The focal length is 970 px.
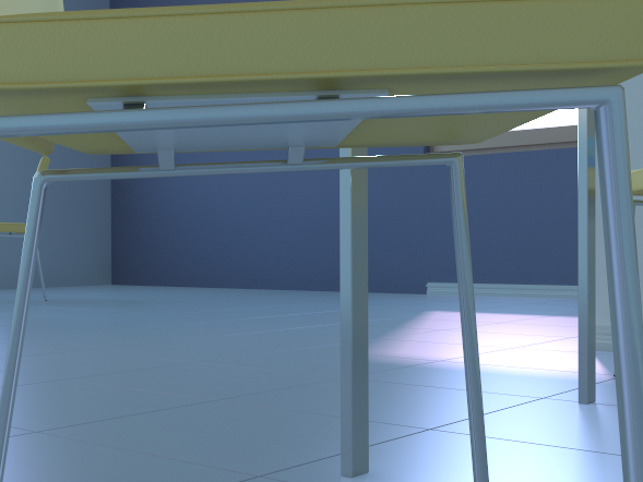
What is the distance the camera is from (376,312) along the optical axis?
371 centimetres

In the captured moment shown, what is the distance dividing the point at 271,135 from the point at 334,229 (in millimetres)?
4753

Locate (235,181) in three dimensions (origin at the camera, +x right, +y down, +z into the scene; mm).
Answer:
(-533, -367, 5953)

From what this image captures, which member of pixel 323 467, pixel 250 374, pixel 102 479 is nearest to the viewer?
pixel 102 479

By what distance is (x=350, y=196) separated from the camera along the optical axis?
40.4 inches

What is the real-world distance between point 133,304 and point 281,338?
1.75 metres

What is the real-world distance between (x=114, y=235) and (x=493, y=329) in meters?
4.19

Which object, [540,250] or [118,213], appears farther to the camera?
[118,213]

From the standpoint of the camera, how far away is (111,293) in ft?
17.3

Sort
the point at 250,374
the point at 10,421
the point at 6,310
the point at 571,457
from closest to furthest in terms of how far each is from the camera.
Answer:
the point at 10,421, the point at 571,457, the point at 250,374, the point at 6,310

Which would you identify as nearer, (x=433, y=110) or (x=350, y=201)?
(x=433, y=110)

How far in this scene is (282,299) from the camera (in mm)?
4668

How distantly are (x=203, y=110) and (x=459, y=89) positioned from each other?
0.16 meters

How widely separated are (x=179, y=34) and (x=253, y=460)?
0.69 metres

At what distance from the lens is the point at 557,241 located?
473 centimetres

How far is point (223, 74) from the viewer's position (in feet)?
1.71

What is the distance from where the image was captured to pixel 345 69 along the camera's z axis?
0.52 metres

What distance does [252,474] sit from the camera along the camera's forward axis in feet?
3.38

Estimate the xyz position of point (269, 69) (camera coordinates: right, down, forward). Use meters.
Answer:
(-0.03, -0.09, 0.52)

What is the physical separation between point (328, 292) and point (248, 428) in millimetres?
4063

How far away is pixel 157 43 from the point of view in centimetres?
52

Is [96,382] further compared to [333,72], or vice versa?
[96,382]

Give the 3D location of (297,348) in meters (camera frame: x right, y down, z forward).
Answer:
(-0.06, 0.26, 2.36)
